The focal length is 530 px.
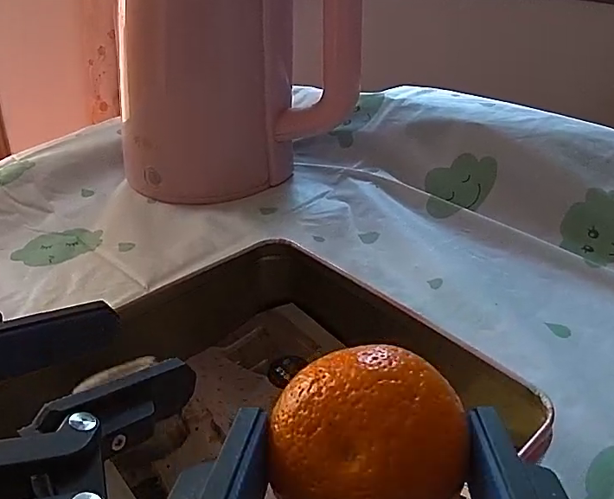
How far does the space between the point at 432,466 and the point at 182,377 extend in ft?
0.287

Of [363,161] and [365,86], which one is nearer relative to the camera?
[363,161]

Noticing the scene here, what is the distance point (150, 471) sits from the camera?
18.8 cm

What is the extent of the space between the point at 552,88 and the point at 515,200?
1.503m

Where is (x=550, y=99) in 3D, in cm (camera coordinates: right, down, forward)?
(80.1, -51.5, 159.7)

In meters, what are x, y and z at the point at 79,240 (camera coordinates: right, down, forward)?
(-0.158, -0.008, 0.344)

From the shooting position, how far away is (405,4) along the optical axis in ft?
3.977

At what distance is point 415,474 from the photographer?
0.094 metres

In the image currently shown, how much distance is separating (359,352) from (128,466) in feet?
0.414

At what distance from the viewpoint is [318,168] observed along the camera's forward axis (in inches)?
16.36

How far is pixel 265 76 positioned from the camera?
356 millimetres

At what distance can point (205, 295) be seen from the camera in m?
0.231

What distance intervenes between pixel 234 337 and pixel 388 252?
108mm

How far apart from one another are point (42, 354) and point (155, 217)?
0.215m

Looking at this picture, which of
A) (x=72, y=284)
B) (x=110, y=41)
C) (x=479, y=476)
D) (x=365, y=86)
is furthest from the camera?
(x=365, y=86)

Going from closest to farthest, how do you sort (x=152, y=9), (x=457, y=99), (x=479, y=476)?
1. (x=479, y=476)
2. (x=152, y=9)
3. (x=457, y=99)

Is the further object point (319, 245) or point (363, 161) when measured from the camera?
point (363, 161)

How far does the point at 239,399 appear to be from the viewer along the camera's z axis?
0.219 m

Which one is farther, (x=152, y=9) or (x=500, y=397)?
(x=152, y=9)

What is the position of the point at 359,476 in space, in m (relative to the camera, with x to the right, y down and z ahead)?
(0.009, 0.043, 0.095)

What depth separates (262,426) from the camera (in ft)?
0.356

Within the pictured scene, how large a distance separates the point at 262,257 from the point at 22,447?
154 mm

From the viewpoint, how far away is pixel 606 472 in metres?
0.166
